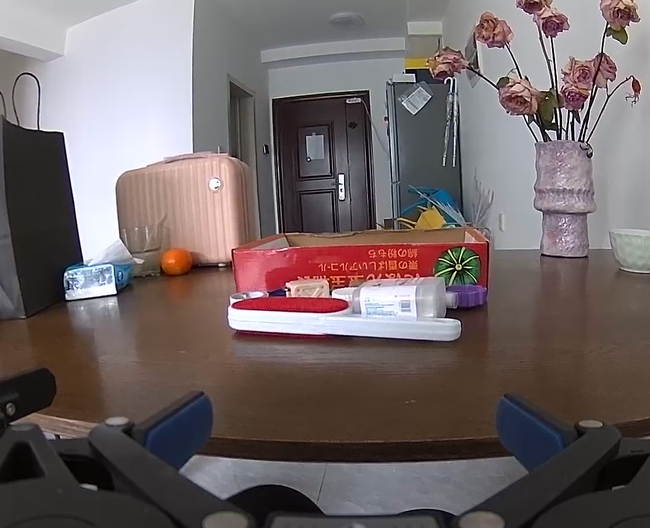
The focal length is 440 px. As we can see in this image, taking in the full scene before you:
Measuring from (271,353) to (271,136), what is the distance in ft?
16.519

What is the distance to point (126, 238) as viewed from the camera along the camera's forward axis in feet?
2.867

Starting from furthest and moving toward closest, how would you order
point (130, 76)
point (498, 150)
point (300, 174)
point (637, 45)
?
point (300, 174) → point (130, 76) → point (498, 150) → point (637, 45)

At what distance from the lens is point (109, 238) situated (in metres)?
3.202

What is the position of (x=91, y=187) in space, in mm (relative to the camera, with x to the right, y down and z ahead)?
(-1911, -647, 3162)

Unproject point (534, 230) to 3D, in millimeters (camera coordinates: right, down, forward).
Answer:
(835, -146, 1603)

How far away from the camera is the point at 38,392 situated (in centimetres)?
15.4

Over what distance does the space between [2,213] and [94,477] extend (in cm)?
66.9

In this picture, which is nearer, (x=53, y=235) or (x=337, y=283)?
(x=337, y=283)

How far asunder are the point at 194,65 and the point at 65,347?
3120 millimetres

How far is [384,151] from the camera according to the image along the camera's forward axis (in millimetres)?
4960

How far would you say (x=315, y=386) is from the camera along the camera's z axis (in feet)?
0.985

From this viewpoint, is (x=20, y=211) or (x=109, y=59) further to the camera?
(x=109, y=59)

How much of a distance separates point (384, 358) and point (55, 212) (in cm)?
67.7

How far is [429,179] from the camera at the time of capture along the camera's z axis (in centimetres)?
331.2

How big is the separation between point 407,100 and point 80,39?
2.876 metres

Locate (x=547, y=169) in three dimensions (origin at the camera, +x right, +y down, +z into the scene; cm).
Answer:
(44.3, -19.8, 78.2)

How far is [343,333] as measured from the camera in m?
0.404

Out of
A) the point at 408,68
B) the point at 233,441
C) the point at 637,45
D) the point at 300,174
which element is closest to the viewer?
the point at 233,441

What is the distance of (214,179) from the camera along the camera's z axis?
88.2 cm

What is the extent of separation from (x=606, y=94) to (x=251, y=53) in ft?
13.884

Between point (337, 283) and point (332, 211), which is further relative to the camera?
point (332, 211)

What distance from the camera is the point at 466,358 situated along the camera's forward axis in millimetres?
328
